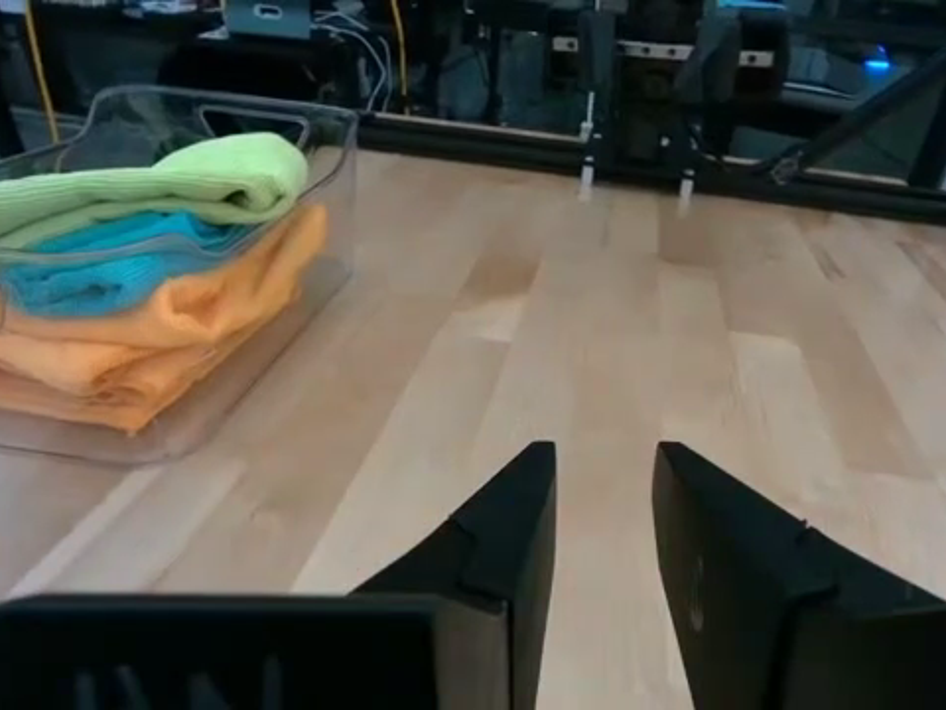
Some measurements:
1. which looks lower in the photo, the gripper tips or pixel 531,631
Pixel 531,631
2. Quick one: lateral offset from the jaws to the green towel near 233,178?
Left by 15.3 cm
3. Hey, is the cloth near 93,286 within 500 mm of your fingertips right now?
Yes
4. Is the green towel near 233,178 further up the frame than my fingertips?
Yes
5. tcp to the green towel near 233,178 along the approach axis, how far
About 19.7 cm
